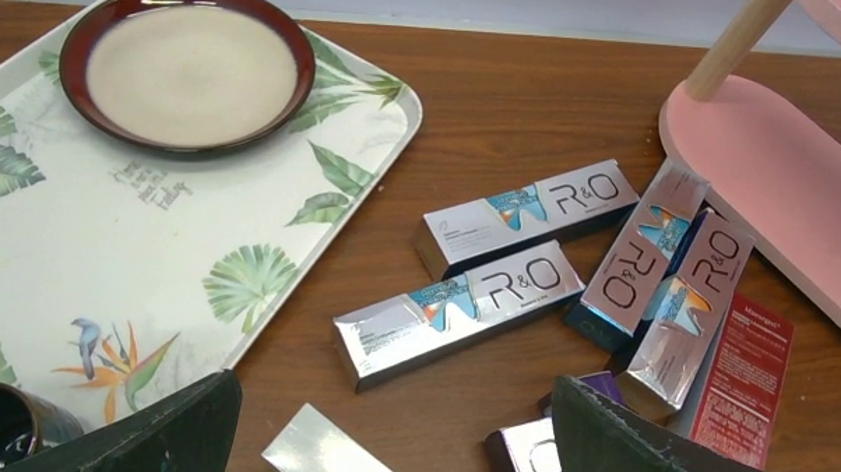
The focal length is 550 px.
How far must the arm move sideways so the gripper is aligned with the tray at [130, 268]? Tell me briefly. Maybe 20.3 cm left.
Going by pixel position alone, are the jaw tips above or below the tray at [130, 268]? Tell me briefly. In the image, the jaw tips are below the tray at [130, 268].
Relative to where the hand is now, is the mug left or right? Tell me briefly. My answer: left.
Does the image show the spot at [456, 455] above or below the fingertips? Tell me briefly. The spot at [456, 455] appears below the fingertips in the image.
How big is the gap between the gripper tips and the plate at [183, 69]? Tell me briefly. 43.9 cm from the fingertips.
